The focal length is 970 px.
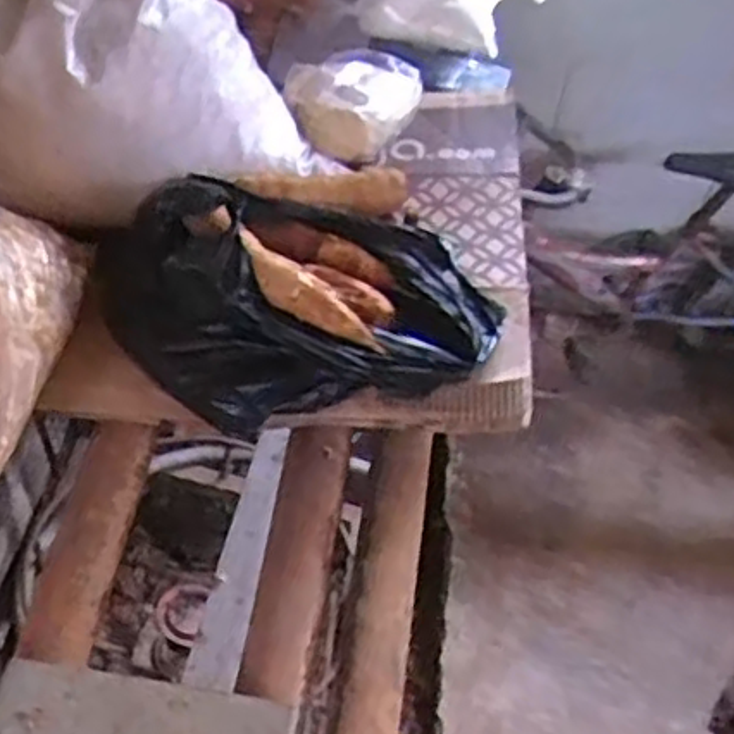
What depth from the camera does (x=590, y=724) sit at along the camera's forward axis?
62.03 inches

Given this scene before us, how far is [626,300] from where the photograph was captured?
1.915 metres

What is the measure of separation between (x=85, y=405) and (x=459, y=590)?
1072 millimetres

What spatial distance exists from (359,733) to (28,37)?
1.974 ft

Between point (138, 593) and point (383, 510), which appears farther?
point (138, 593)

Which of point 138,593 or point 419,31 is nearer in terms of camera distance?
point 419,31

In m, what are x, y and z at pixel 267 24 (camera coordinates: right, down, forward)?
(-0.128, -0.435, 1.246)

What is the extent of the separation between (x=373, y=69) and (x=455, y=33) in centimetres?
18.4

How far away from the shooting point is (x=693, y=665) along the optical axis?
165.9cm

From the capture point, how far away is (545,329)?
2.199 m

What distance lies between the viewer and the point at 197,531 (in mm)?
1830

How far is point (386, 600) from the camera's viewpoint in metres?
0.703

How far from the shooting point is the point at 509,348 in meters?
0.828

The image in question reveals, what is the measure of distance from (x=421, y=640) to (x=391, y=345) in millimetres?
1020

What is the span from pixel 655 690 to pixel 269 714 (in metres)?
1.167

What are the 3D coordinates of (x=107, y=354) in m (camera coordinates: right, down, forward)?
(-0.232, -0.012, 0.849)

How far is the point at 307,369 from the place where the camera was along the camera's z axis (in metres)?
0.776

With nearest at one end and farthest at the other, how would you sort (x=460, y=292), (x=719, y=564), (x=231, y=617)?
(x=460, y=292) → (x=231, y=617) → (x=719, y=564)

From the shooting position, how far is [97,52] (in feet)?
2.653

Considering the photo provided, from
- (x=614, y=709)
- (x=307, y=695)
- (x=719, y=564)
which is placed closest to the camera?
(x=307, y=695)

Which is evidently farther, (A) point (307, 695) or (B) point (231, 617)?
(B) point (231, 617)

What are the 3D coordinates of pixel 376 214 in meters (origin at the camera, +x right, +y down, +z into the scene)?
(0.007, -0.145, 0.940)

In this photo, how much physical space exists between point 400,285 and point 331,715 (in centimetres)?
38.6
